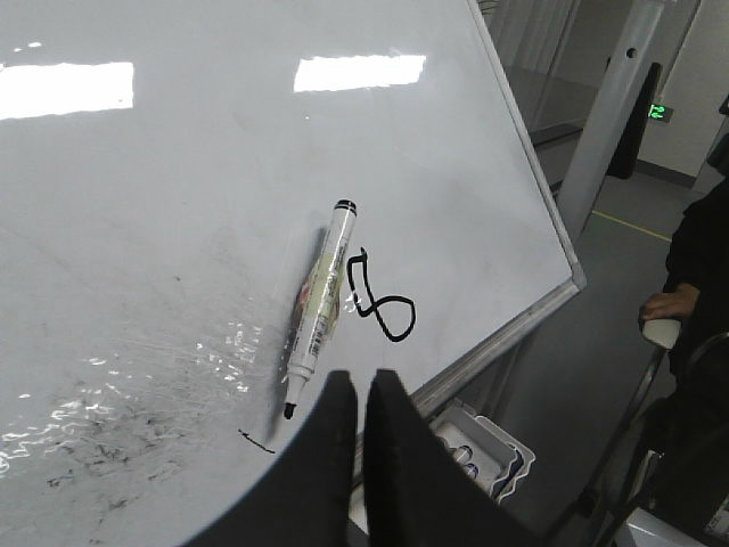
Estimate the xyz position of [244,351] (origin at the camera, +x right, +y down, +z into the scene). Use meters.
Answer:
(-0.066, 0.055, 0.305)

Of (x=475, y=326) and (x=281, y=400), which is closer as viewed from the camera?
(x=281, y=400)

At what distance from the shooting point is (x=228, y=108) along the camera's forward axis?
33.6 centimetres

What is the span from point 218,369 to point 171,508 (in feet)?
0.217

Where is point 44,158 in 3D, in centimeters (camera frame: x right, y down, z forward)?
(-14.3, -4.1, 25.4)

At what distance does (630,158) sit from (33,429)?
64.4cm

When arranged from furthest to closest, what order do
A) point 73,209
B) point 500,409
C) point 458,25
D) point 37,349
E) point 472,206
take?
point 500,409 → point 458,25 → point 472,206 → point 73,209 → point 37,349

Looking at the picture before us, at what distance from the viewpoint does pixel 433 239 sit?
0.456 metres

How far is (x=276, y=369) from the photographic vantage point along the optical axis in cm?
31.6

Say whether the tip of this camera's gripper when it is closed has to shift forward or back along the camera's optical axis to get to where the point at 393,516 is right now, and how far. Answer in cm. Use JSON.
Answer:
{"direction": "back", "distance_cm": 4.4}

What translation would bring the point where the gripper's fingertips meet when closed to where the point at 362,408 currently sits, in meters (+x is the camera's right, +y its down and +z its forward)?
(-0.001, 0.066, 0.237)

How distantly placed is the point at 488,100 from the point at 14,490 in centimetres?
51.4

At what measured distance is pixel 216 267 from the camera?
30.5cm

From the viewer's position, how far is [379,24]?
47.4 centimetres

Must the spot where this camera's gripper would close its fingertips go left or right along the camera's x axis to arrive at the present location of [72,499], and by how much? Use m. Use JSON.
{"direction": "left", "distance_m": 0.118}

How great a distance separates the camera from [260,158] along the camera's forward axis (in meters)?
0.345

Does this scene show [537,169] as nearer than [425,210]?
No

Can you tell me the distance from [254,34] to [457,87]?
0.790 feet

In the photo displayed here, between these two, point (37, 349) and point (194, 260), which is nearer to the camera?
point (37, 349)

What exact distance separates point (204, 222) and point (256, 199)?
4.0 centimetres

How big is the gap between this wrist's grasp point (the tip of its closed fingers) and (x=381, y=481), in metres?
0.030

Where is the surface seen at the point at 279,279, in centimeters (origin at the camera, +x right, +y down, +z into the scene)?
(-5.1, 1.7, 33.4)

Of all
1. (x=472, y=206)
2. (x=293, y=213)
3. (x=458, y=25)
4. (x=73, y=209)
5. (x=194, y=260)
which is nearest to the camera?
(x=73, y=209)

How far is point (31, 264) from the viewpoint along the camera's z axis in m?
0.240

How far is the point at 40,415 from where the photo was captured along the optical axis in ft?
0.750

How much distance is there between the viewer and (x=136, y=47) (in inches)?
11.84

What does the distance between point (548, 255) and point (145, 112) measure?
0.439 m
